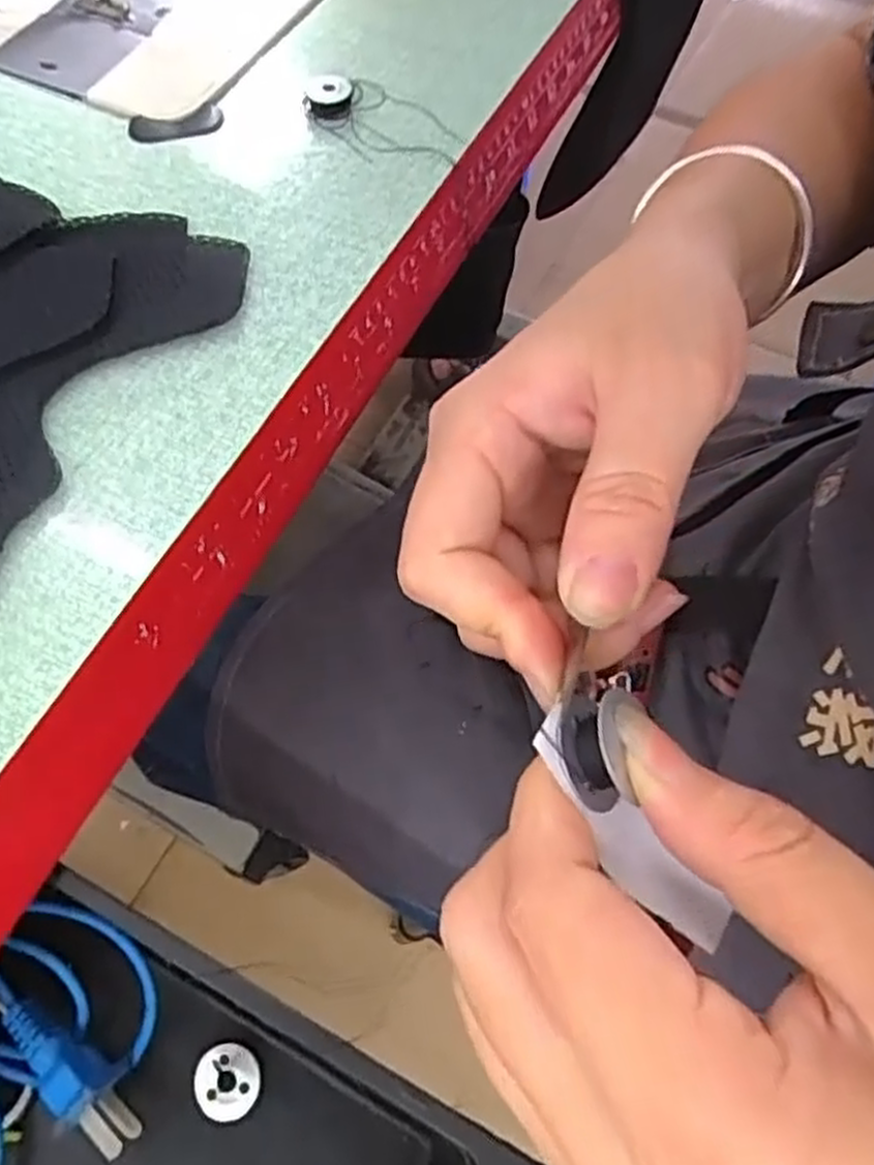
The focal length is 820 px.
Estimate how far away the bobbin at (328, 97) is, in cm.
37.4
